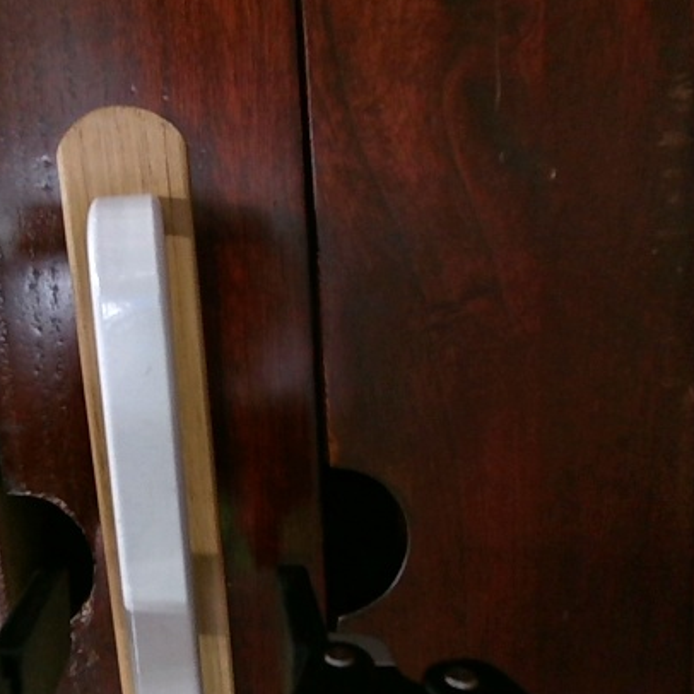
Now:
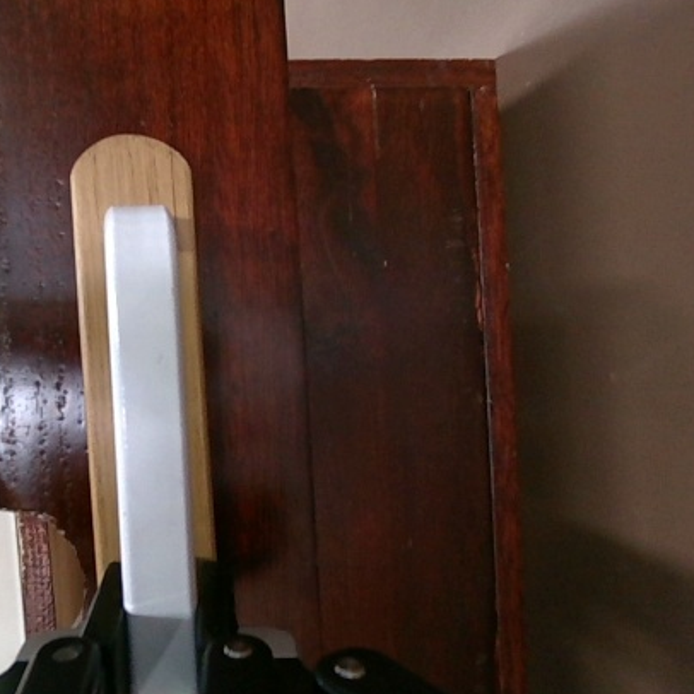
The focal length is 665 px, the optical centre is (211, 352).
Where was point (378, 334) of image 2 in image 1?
[534, 293]
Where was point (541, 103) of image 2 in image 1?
out of view
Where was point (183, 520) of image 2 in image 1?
moved
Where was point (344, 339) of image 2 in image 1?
[478, 302]
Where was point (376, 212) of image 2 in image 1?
[543, 84]
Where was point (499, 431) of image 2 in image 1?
out of view
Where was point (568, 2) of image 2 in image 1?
out of view
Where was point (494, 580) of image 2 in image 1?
[691, 663]
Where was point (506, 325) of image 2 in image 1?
out of view
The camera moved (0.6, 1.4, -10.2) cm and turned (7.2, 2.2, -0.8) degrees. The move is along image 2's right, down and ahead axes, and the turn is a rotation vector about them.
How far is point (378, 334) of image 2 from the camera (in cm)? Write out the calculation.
In image 1: (534, 293)
Lens distortion: small
Without the rotation = (534, 293) rotated by (-7.2, -2.2, 0.8) degrees = (502, 381)
Disparity in x = 502 - 378 = 124 px
Pixels from centre = 502 - 211 = 291 px
Depth = (focal length × move right - pixels from centre × move ahead) / disparity = (665 × 0.6 - 291 × (-10.2)) / 124 = (399 - (-2968.2)) / 124 = 3367.2 / 124 = 27.2 cm
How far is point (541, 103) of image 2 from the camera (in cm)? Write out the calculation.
In image 1: out of view, so can't triangulate
Depth ≈ 23.4 cm
